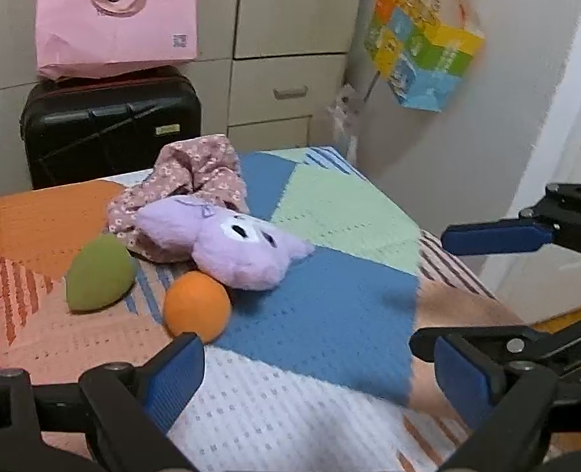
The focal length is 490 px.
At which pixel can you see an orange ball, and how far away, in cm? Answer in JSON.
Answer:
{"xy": [196, 308], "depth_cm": 27.0}

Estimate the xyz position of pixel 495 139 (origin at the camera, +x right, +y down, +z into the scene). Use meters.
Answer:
(0.389, -0.185, 0.856)

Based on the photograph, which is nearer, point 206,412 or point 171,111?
point 206,412

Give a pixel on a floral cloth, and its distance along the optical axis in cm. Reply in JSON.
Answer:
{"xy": [196, 175], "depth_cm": 36.3}

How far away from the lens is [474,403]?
4.30 inches

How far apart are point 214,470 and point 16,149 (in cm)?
99.1

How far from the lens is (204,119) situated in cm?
116.8

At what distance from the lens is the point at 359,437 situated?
9.73 inches

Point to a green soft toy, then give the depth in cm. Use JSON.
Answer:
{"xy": [99, 274], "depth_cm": 28.2}

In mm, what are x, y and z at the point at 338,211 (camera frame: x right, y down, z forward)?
(41, -21, 413)

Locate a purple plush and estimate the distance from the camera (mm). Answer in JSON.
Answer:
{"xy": [232, 241], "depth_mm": 285}

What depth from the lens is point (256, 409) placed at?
10.00 inches

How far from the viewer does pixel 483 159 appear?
35.27 inches

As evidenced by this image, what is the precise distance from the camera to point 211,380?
26.5cm

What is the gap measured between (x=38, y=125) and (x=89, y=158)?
11.7 centimetres

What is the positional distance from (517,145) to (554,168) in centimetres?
9.4

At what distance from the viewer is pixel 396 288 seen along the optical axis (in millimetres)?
347

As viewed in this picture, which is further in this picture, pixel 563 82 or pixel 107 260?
pixel 563 82

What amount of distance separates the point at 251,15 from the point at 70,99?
0.473 metres

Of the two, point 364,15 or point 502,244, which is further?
point 364,15

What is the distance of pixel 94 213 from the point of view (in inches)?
14.41

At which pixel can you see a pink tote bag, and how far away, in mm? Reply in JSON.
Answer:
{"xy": [115, 3], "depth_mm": 783}

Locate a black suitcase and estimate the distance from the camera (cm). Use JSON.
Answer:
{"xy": [110, 129], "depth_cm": 82.6}
